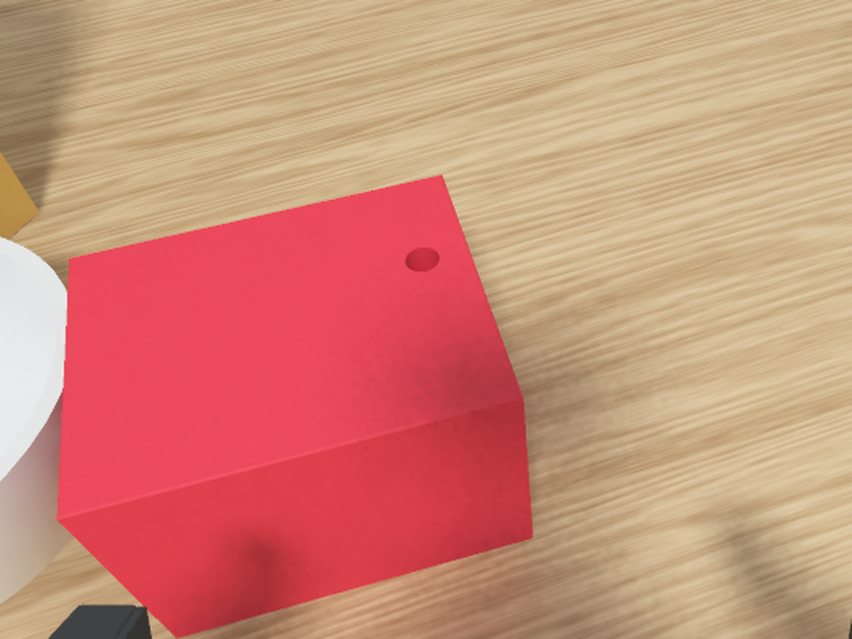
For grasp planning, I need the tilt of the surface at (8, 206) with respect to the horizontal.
Around 90°.

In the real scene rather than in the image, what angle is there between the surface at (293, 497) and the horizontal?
Around 90°.

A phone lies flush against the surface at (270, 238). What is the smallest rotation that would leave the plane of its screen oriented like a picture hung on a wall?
Around 90°.

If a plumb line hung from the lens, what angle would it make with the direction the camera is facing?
Around 42°.

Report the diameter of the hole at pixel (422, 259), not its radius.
Around 0.8 cm.

